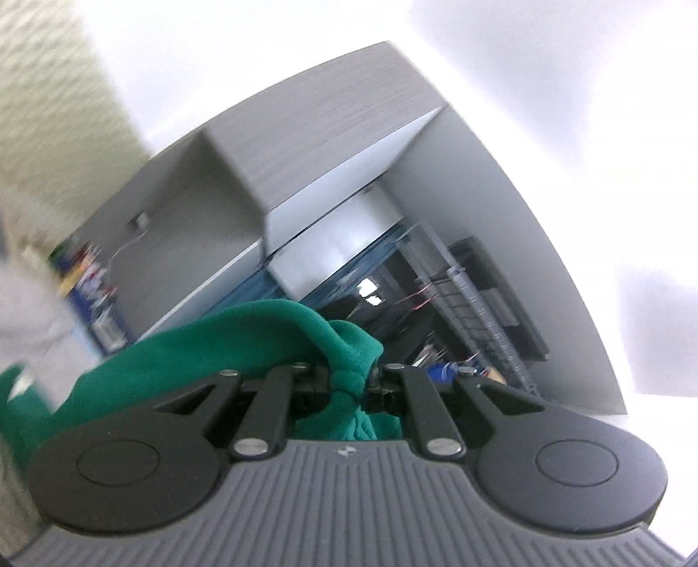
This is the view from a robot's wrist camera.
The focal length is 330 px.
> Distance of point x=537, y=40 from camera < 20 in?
no
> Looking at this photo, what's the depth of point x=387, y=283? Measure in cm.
The camera is 236.6 cm from point x=387, y=283.
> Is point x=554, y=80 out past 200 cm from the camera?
no
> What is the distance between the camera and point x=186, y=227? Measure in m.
Estimated at 1.438 m.
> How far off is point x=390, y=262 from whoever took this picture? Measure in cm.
Maybe 250.3 cm.
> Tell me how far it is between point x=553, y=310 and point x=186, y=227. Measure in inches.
Straight line: 90.2 in.
